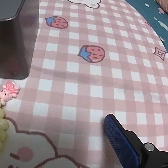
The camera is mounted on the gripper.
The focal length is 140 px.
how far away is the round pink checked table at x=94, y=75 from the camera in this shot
14.8 centimeters.
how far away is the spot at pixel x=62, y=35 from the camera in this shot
16.8 centimeters.
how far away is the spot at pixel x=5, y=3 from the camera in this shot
14.1 centimeters.
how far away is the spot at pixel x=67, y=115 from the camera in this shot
12.1 centimeters.
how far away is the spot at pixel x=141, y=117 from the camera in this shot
13.6 centimeters.
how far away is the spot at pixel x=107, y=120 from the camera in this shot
11.5 centimeters.
